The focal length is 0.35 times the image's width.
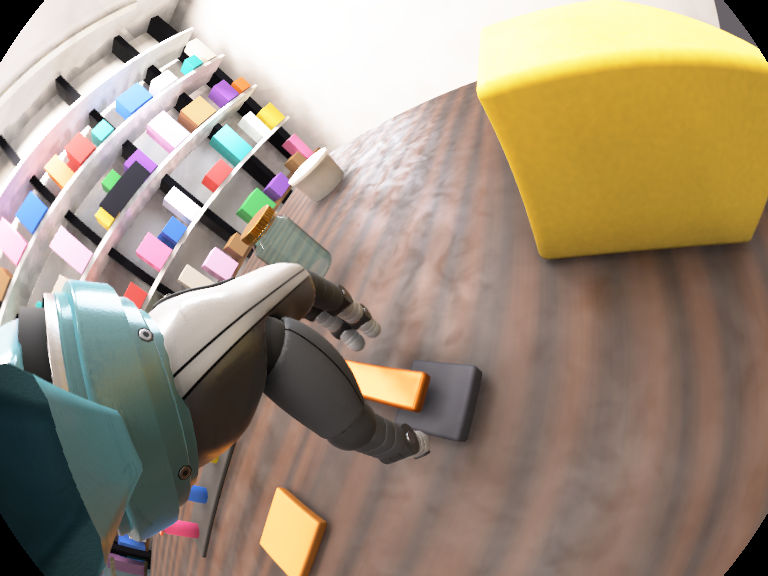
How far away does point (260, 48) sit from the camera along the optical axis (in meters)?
1.58

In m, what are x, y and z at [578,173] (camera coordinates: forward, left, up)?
(0.108, -0.104, 0.061)

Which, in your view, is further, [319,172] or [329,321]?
[319,172]

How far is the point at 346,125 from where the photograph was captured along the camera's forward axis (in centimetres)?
227.6

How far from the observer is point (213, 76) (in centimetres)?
153.8

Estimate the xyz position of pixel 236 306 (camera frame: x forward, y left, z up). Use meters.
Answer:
(0.069, 0.042, -0.005)

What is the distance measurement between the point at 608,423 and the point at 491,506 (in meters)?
0.08

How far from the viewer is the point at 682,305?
3.69 inches

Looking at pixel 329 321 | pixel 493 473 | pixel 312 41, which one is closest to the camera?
pixel 493 473

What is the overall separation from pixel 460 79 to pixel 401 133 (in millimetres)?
1751

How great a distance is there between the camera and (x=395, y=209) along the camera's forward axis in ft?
1.15

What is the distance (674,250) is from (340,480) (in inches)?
12.41

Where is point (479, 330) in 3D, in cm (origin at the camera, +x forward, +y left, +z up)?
(18.8, -7.0, -3.1)

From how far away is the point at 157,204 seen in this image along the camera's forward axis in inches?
56.98

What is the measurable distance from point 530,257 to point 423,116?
47.7cm

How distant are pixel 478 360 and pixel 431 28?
7.259 feet

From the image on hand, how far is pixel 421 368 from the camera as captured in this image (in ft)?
0.59

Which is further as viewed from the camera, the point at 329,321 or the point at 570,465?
the point at 329,321

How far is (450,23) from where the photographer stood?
3.883ft

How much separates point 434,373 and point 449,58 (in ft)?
7.31

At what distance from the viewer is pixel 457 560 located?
0.10 metres

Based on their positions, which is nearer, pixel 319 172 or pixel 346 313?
pixel 346 313

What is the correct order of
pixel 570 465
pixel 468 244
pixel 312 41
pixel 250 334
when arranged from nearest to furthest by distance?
pixel 250 334 → pixel 570 465 → pixel 468 244 → pixel 312 41
